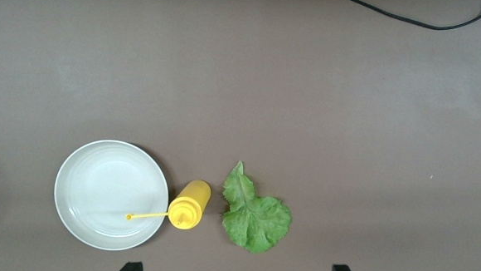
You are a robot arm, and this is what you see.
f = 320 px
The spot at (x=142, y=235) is 2 cm above the table.
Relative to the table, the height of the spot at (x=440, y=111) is 0 cm.
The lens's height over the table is 59 cm.
